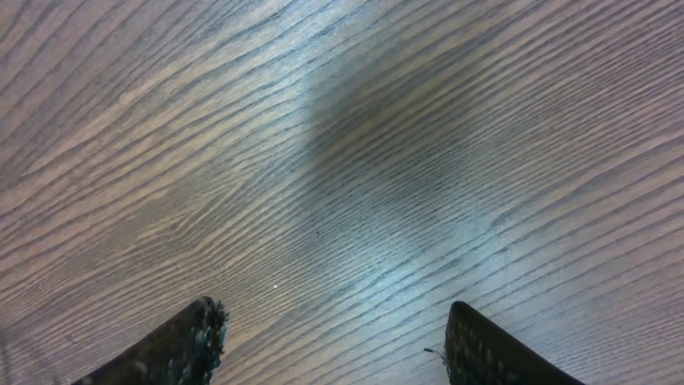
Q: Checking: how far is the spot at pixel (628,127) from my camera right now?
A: 0.177 metres
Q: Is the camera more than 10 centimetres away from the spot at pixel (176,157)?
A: yes
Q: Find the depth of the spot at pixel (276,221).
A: 0.209 metres
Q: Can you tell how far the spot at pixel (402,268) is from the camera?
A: 0.216 metres
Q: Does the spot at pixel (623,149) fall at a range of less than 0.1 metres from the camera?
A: no
